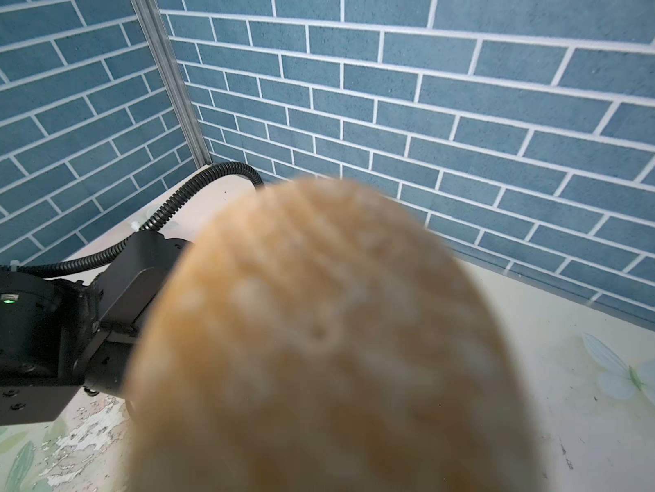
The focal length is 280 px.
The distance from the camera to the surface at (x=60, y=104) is 50.7 cm.
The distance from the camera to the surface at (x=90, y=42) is 52.1 cm.
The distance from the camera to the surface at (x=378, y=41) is 41.1 cm.
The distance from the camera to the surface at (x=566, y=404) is 35.4 cm.
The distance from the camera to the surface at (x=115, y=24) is 54.7 cm.
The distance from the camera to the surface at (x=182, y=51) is 61.1 cm.
